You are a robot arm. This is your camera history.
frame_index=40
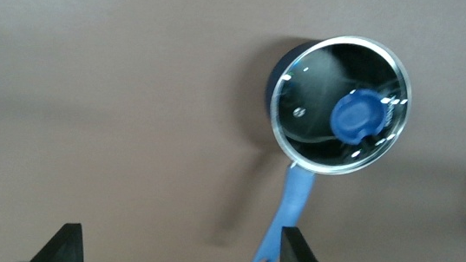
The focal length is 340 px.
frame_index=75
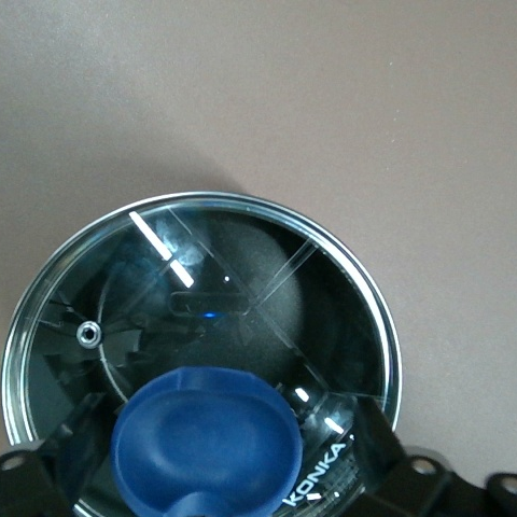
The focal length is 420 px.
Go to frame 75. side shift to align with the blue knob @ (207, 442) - left 0.3 inches
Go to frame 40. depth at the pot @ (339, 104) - 14.4 inches
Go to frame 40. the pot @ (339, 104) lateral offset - right 6.3 inches
